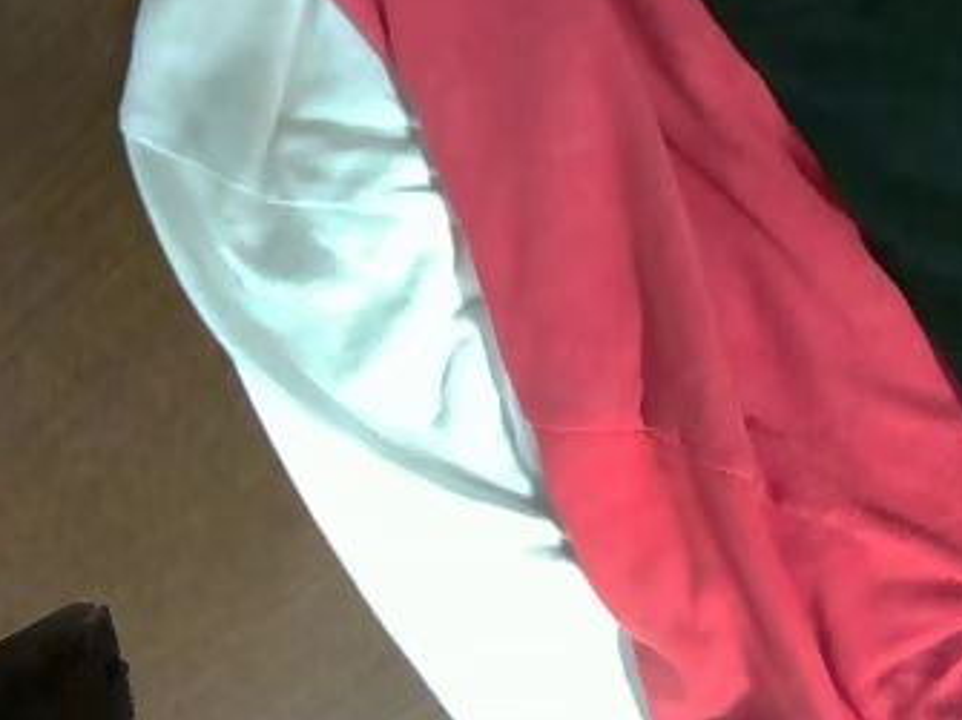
Q: Is the red garment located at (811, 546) right of the gripper or left of it?
A: I'm going with right.
Q: If the end effector travels 6.1 centimeters straight along where it's pointed, does it stop short of the red garment? True or false?
A: true
